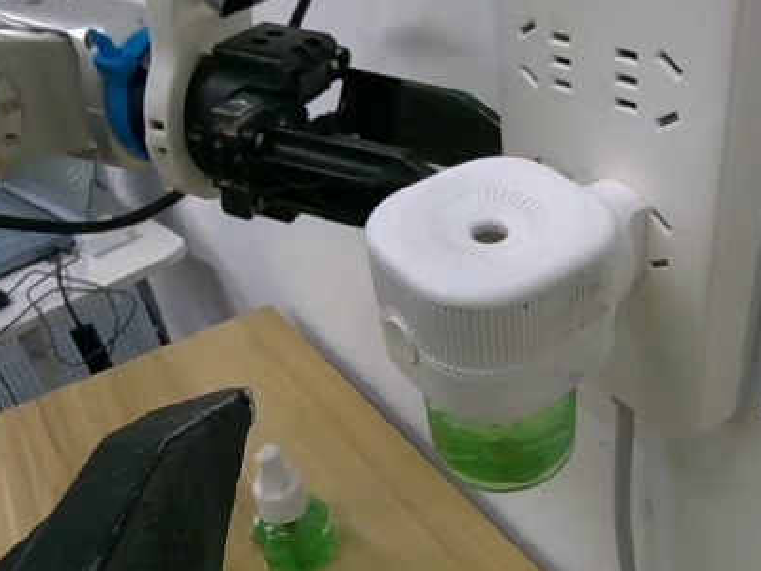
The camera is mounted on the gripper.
Which side edge of the frame is the white ribbed cap seen at (499, 282) closest to: right or left? Answer in JSON. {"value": "right"}
Which of the two gets the larger horizontal pixel coordinate, the green bottle seen at (292, 526) or the white ribbed cap seen at (499, 282)? Answer in JSON. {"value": "the white ribbed cap"}
With scissors working down from the picture's top, which of the white ribbed cap seen at (499, 282) or the green bottle seen at (292, 526) do they reach first? Answer in JSON. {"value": "the white ribbed cap"}
